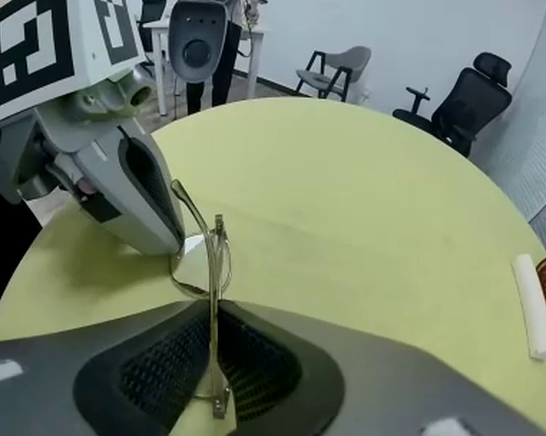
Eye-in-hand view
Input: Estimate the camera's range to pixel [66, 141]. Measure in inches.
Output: 2.6 in
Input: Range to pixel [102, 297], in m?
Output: 0.131 m
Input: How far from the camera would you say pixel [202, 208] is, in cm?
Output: 20.9 cm
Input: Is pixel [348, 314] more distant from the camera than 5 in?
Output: yes
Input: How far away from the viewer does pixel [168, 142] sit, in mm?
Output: 262 mm
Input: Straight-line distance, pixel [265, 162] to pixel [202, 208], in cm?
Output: 11.5 cm
